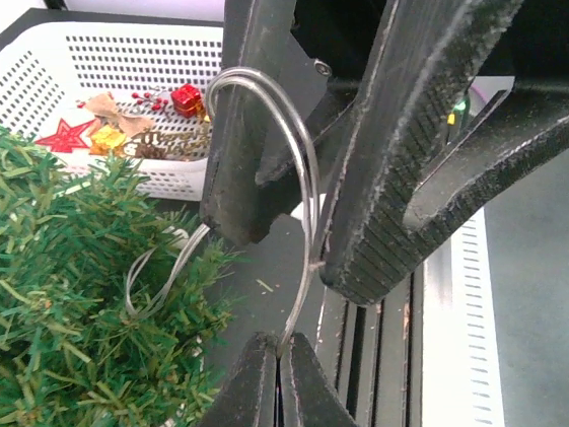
- Compare the depth of the spot at pixel (548, 170) and the spot at pixel (224, 269). Which is farther?
- The spot at pixel (548, 170).
- Could you tell me how far apart the spot at pixel (548, 170) and the spot at pixel (162, 399) really are?
- 54.8 cm.
- Estimate the distance between the camera and the spot at pixel (162, 399).
- 17.2 cm.
- How much is the distance from the spot at pixel (62, 377) to the spot at pixel (7, 81)?
- 52.4 cm.
- Which lies at a shorter distance from the camera: the spot at pixel (7, 81) or the spot at pixel (62, 377)?
- The spot at pixel (62, 377).
